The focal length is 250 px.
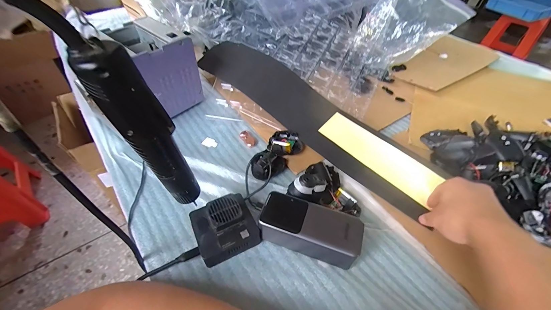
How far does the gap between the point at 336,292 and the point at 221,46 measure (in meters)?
0.593

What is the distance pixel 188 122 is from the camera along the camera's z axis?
0.527 meters

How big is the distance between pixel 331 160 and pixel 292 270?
0.208 metres

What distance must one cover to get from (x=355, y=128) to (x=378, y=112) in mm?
104

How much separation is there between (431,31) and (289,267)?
61.4 cm

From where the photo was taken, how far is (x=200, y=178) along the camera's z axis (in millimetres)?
414

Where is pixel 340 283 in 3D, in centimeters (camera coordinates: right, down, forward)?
(8.0, 15.8, 31.0)

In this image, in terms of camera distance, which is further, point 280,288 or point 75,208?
point 75,208

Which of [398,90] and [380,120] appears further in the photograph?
[398,90]

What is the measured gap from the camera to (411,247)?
347mm

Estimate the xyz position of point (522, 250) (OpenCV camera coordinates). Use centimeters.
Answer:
(21.5, 8.3, 21.9)

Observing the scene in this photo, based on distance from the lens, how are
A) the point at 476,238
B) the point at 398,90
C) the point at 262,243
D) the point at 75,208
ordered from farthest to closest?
1. the point at 75,208
2. the point at 398,90
3. the point at 262,243
4. the point at 476,238

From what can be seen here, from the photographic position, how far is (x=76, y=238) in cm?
123.3

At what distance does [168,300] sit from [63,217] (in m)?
1.406

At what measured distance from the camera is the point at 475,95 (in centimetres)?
61.0

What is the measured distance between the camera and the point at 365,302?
29.8 centimetres

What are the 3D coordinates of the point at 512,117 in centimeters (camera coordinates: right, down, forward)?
(52.8, -8.4, 56.0)

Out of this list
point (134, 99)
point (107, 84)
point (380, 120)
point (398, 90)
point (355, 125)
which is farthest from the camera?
point (398, 90)

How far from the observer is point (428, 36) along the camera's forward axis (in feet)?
1.941

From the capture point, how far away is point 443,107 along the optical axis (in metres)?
0.585

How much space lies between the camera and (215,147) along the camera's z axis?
18.73 inches

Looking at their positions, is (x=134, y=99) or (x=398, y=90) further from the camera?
(x=398, y=90)

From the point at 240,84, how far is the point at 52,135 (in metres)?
2.171
